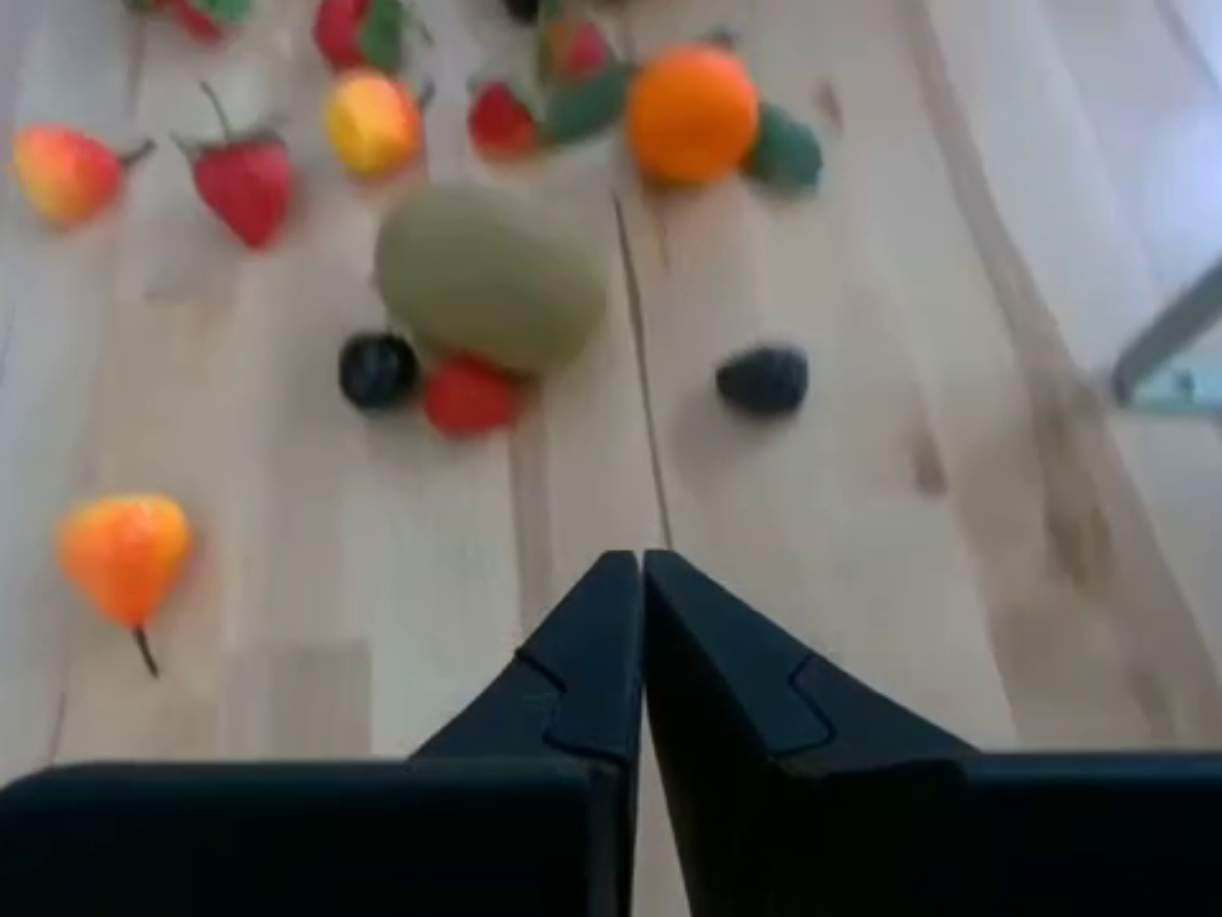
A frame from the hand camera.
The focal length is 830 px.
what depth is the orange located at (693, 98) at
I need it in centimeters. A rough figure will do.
Around 26cm.
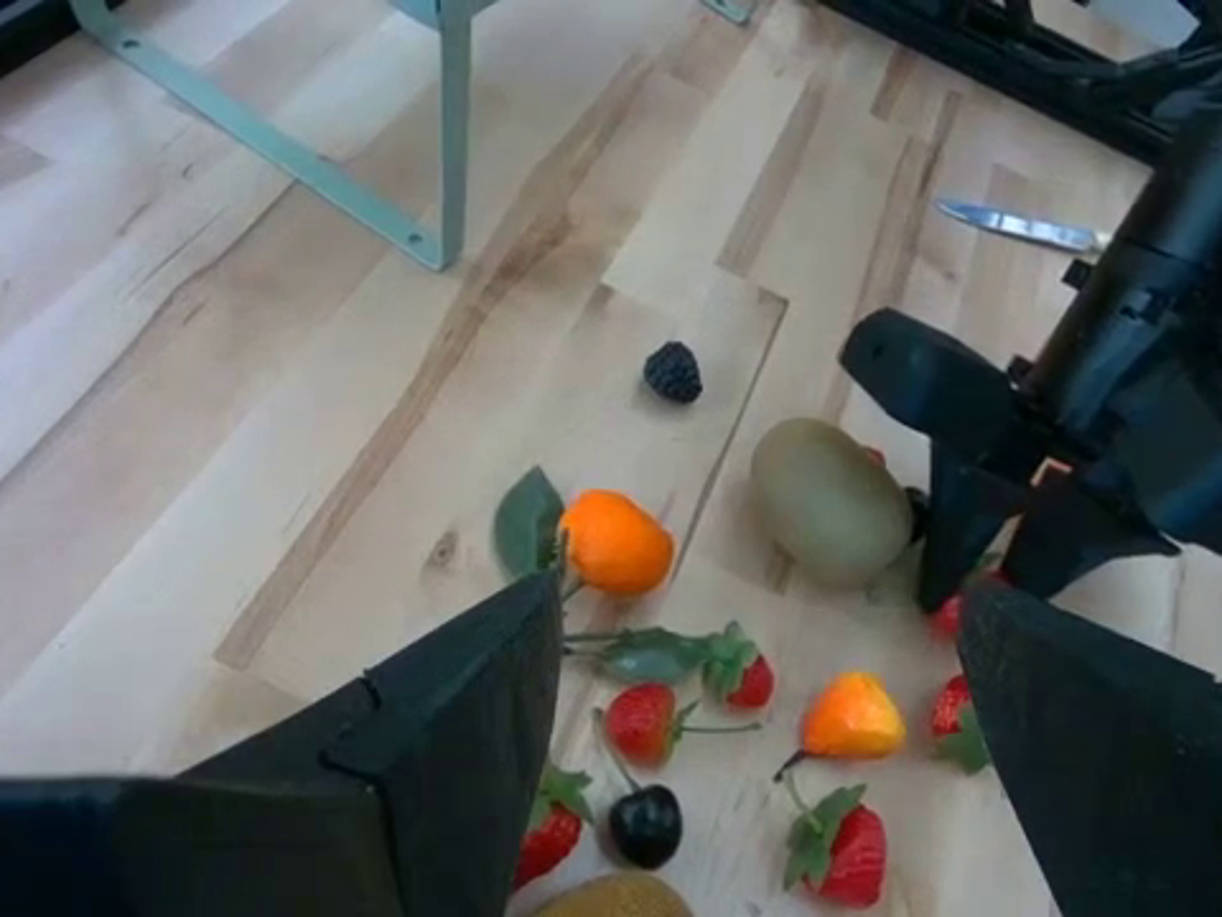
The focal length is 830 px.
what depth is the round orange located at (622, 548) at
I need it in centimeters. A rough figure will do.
Around 29cm.
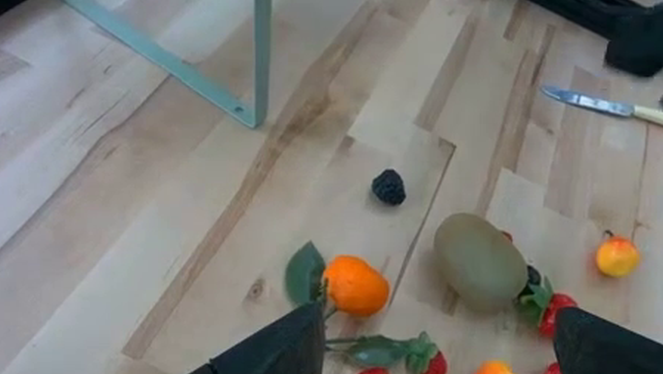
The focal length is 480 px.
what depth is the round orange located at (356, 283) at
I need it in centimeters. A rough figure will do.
Around 29cm.
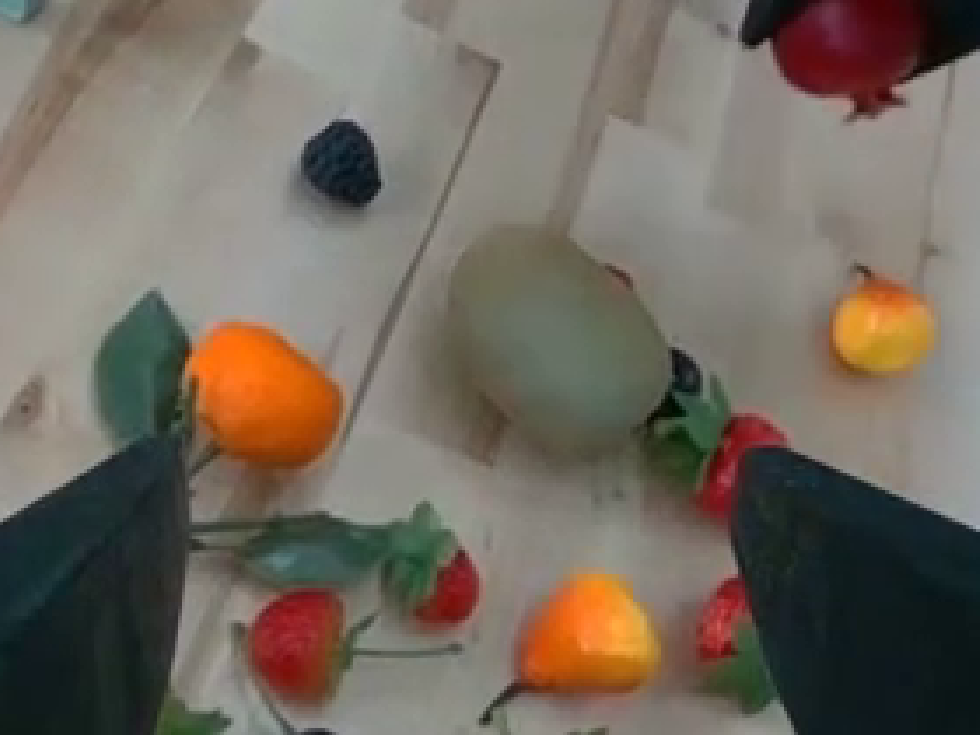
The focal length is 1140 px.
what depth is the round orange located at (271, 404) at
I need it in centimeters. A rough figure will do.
Around 29cm.
